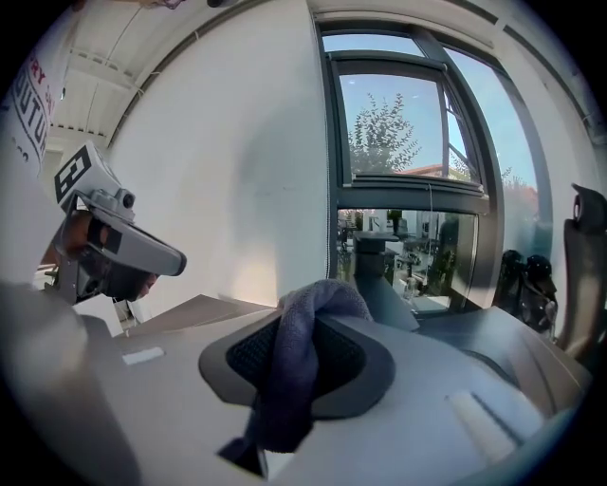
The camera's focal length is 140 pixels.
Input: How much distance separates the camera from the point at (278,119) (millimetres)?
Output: 288 millimetres
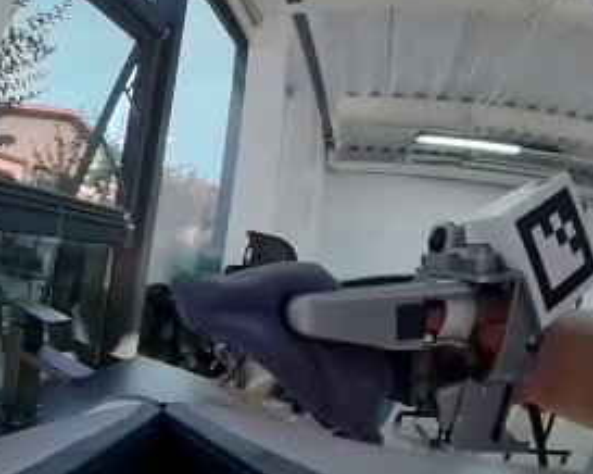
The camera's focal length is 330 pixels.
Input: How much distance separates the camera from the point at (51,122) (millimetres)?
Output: 750 millimetres
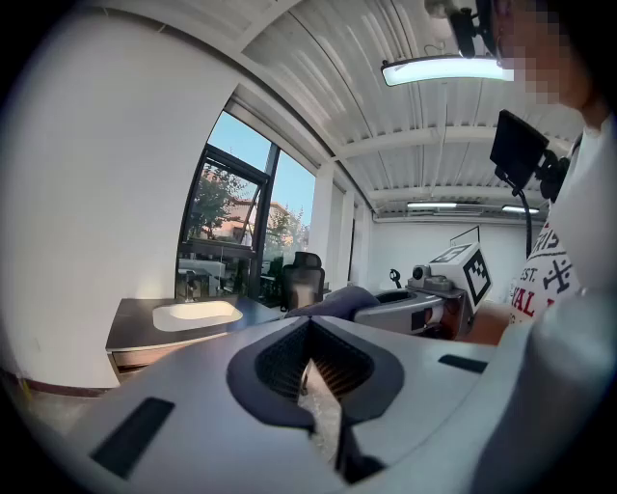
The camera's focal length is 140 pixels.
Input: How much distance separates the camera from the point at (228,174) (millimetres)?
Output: 1306 millimetres
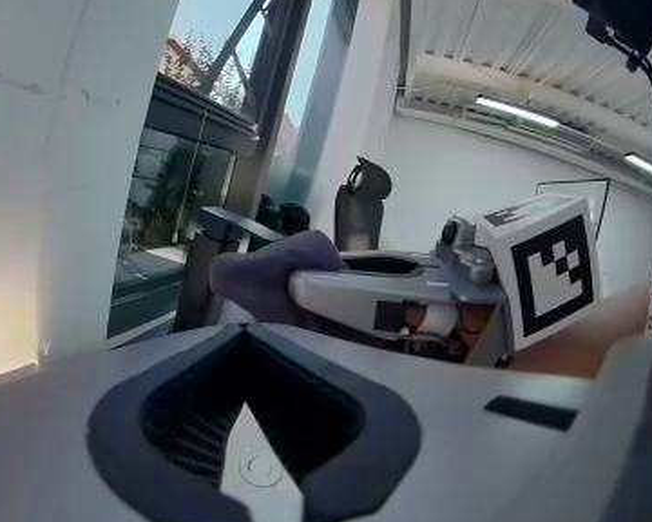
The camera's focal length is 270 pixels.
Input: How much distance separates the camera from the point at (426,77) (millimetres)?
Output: 3372 millimetres
